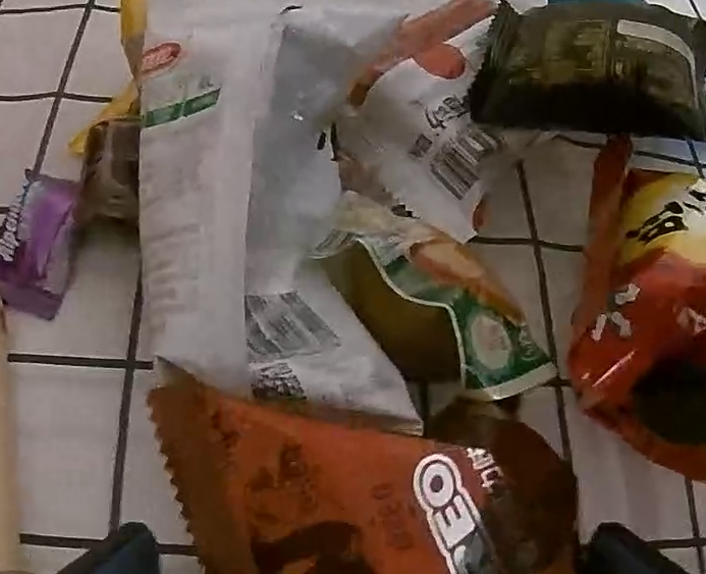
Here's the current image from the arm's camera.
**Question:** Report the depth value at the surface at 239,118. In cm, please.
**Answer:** Maybe 15.7cm.

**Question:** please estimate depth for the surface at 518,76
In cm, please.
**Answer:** Somewhere near 19.6cm.

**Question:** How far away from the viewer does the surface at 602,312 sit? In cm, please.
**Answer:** Looks like 15.5cm.

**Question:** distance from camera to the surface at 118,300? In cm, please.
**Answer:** Around 18.9cm.

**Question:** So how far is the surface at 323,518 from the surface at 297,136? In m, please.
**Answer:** Around 0.094m, point to point.

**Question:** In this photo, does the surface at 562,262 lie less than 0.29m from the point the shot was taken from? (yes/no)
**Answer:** Yes

